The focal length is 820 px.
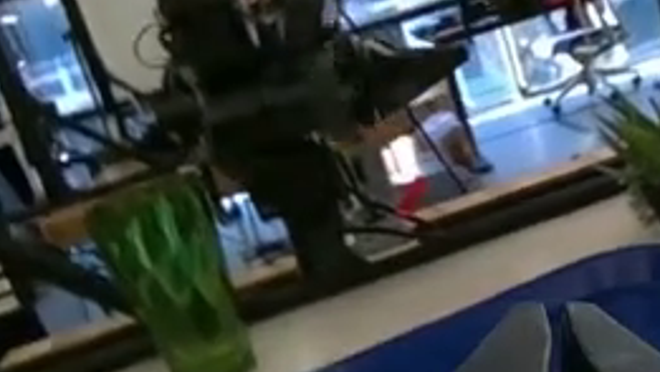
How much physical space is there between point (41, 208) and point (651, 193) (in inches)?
60.60

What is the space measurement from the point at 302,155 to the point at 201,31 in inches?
4.57

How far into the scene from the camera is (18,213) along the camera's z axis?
6.383ft

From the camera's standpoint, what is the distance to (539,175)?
84.6cm

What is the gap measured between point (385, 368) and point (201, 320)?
160 millimetres

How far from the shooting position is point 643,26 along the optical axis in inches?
166.98

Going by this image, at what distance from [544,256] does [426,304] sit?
10.5cm

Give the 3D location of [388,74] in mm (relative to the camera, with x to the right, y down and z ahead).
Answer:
(45, -82, 617)

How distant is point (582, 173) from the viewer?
0.794 m

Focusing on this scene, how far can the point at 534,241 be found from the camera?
69.7 cm

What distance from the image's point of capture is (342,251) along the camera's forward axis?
29.52 inches

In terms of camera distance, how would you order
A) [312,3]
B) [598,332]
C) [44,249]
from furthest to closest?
[44,249], [312,3], [598,332]

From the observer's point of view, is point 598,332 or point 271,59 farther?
point 271,59

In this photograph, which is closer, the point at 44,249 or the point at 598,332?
the point at 598,332

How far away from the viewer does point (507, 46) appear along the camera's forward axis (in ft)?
13.477

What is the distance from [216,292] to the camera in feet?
2.112

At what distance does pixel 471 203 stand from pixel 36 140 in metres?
1.368

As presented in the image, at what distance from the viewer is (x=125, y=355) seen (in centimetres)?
75.8

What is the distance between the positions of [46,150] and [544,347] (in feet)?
6.465

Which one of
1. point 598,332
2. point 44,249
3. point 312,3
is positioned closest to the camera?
point 598,332

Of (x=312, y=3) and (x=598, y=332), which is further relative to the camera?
(x=312, y=3)

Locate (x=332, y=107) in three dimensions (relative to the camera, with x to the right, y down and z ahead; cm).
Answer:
(0.5, -5.7, 61.3)

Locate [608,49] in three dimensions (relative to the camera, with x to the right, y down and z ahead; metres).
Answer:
(1.485, -0.735, 4.243)
